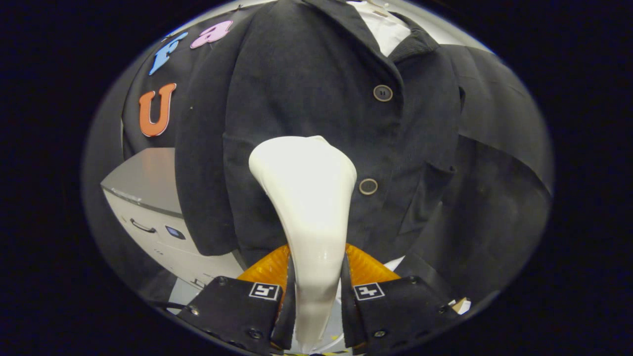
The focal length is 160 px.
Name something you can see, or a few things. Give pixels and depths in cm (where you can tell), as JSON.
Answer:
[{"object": "dark jacket", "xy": [306, 84], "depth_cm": 12.3}, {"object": "white cabinet", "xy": [158, 222]}, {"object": "white steamer", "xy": [309, 207], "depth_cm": 11.3}]

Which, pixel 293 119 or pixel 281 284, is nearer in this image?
pixel 281 284

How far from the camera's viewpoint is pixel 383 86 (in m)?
0.127

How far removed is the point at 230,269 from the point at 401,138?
42.0 centimetres

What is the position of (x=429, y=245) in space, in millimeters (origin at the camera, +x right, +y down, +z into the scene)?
(606, 390, 685)

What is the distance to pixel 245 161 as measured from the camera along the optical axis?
14.4cm

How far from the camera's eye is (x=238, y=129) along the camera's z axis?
0.434ft

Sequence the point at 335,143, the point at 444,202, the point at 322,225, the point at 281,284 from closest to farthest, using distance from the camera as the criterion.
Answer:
the point at 281,284
the point at 322,225
the point at 335,143
the point at 444,202

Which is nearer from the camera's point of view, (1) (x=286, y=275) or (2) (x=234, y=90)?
(1) (x=286, y=275)

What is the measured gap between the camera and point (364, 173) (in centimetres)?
17.0

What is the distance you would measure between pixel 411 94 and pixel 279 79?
15.8 centimetres

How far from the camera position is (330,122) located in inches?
5.64

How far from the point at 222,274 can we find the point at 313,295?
331 millimetres

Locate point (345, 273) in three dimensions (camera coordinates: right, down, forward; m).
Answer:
(0.017, 0.068, 0.091)

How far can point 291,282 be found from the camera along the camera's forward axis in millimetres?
81

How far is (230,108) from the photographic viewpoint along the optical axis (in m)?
0.124

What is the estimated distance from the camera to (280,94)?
0.123 metres

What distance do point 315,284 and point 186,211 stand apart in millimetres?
197
